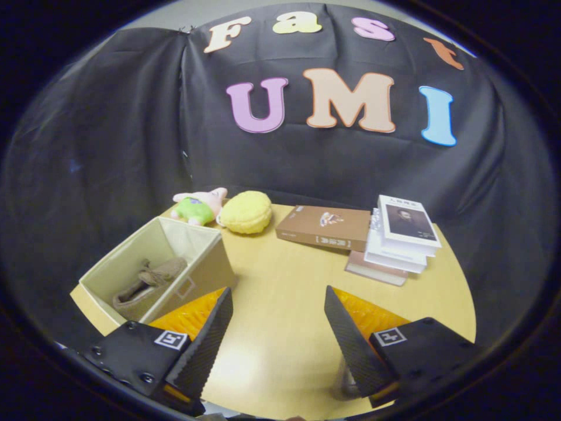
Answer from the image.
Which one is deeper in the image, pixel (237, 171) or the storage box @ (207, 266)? Pixel (237, 171).
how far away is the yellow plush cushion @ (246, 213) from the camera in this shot 557 millimeters.
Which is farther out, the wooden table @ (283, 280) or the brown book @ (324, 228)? The brown book.
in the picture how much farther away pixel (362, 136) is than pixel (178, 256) 234 millimeters.
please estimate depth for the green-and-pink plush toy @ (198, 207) 587 millimeters.
